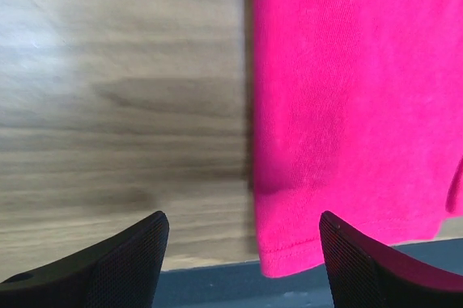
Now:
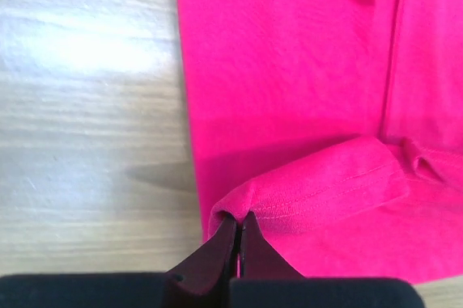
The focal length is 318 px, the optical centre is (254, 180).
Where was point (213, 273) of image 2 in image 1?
on the gripper
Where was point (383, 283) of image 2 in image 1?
on the gripper
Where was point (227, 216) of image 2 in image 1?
on the gripper
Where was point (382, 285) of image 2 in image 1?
on the gripper
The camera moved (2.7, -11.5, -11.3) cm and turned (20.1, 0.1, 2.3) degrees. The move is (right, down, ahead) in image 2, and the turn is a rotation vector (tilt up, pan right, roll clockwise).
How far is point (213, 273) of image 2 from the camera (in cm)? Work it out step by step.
Match in image 1: it moves with the camera, so can't triangulate
Depth ≈ 7.8 cm
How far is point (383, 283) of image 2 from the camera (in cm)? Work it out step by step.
Match in image 1: it moves with the camera, so can't triangulate
Depth ≈ 3.4 cm
